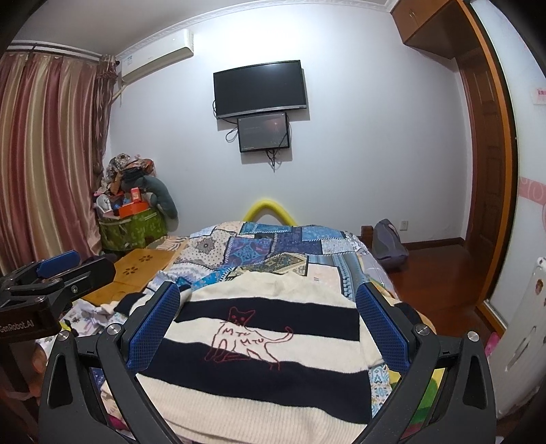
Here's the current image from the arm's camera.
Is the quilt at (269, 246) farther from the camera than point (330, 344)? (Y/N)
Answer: Y
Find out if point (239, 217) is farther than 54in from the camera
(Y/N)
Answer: Y
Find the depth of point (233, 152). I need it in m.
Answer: approx. 1.637m
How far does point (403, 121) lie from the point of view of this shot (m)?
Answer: approx. 1.364m
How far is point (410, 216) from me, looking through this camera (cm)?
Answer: approx. 162.2cm
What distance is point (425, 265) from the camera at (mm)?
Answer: approx. 1420mm
